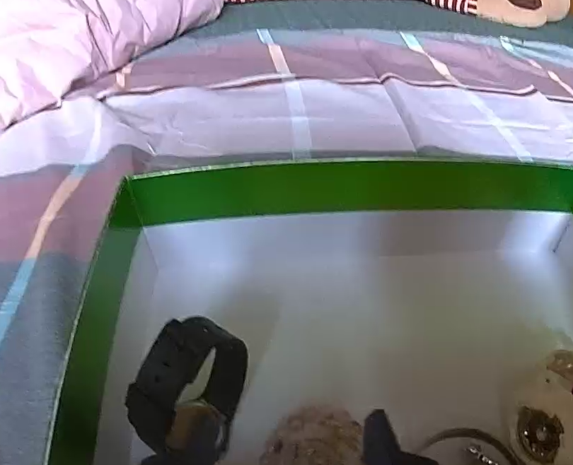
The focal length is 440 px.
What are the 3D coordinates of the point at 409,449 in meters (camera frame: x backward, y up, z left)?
(-0.174, -0.097, -0.057)

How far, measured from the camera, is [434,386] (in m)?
0.198

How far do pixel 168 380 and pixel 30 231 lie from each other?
0.770 ft

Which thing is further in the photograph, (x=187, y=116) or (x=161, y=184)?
(x=187, y=116)

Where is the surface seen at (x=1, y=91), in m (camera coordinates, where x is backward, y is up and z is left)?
(-0.431, 0.189, 0.342)

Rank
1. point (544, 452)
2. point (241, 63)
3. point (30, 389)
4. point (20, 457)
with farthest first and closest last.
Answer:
point (241, 63) → point (30, 389) → point (20, 457) → point (544, 452)

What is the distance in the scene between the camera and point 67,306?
0.798 ft

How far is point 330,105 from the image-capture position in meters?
0.424

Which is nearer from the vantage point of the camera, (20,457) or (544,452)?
(544,452)

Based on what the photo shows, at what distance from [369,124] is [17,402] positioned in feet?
1.170

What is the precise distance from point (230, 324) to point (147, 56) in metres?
0.498

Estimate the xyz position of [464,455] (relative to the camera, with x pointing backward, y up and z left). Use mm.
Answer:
(-169, -99, -83)

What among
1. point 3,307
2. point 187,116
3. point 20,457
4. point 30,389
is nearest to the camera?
point 20,457

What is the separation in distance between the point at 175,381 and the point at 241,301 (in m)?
0.104

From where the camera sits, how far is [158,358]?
14.4cm

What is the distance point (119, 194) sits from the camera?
0.205 m

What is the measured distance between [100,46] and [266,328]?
474 millimetres

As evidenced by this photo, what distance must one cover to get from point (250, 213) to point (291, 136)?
0.540 feet

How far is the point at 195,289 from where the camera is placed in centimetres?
24.8

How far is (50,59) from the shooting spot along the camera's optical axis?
0.461 meters

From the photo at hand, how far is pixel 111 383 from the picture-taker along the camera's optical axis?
17.0cm

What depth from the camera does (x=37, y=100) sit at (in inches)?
18.38

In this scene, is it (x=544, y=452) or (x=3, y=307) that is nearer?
(x=544, y=452)
